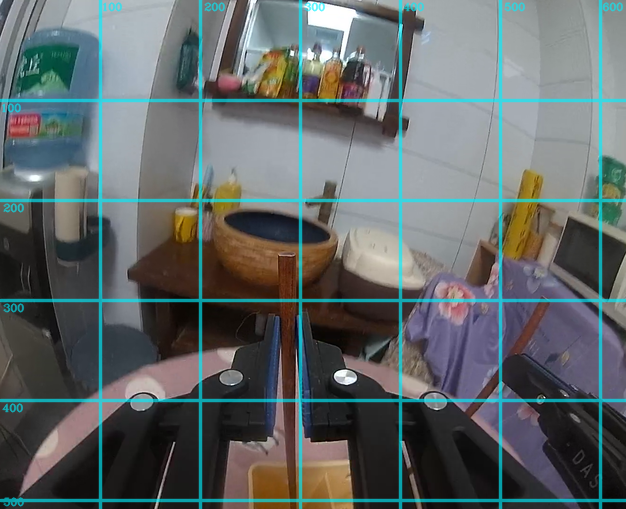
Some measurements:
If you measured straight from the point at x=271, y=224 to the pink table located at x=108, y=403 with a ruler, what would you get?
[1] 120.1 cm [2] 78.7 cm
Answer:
[2]
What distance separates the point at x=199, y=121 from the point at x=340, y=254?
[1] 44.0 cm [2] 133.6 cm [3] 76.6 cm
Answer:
[3]
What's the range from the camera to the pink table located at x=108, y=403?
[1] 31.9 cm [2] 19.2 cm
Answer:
[1]
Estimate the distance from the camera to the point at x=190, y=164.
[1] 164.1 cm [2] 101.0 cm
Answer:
[2]
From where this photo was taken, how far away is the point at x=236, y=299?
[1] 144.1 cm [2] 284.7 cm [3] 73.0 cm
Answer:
[3]
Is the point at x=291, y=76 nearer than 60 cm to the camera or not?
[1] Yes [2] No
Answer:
[2]
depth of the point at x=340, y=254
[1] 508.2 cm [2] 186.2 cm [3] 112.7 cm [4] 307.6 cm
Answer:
[3]
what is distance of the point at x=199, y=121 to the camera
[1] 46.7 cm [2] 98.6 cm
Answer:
[2]
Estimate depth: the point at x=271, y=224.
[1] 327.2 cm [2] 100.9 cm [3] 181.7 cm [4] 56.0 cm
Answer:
[2]
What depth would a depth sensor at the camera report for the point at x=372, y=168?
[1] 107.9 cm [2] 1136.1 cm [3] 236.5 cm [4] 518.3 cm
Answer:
[1]
